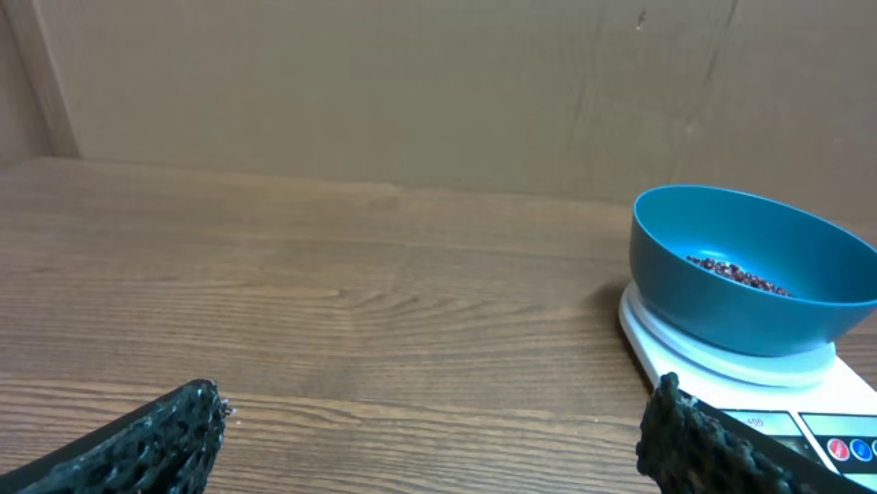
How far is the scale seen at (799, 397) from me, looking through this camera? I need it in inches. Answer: 11.6 in
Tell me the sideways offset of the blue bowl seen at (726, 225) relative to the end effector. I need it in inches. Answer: 10.1 in to the right
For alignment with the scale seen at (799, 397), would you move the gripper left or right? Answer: right
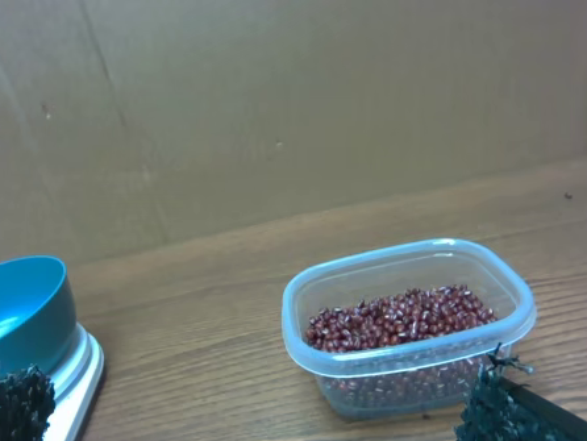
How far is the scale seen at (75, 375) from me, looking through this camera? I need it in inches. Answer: 14.3 in
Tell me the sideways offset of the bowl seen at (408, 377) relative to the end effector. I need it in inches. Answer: 3.5 in to the right
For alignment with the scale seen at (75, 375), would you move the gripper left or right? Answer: left
